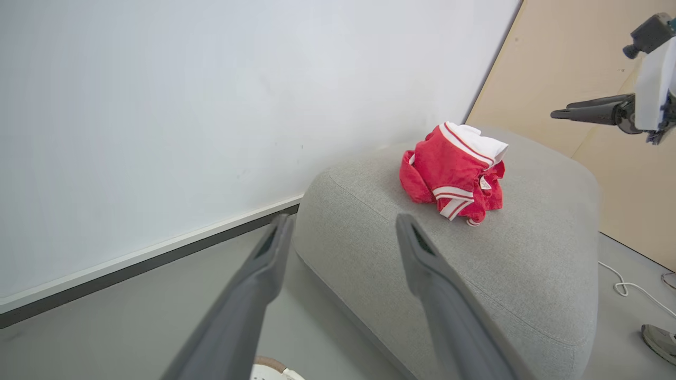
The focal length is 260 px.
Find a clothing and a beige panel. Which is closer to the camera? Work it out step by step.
Clothing: at (454, 177), depth ≈ 39.7 cm
Beige panel: at (591, 63), depth ≈ 111.8 cm
Depths: 39.7 < 111.8
Answer: clothing
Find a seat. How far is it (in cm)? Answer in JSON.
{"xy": [528, 253], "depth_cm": 41.6}
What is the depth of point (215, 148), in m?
0.579
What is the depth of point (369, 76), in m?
0.811
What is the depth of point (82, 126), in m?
0.392
